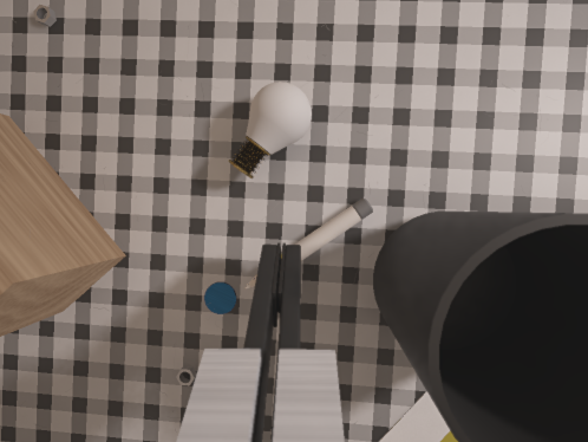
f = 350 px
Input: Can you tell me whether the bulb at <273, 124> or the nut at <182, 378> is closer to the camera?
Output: the bulb
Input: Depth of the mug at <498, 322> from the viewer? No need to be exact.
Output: 0.20 meters
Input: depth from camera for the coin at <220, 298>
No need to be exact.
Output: 0.21 meters
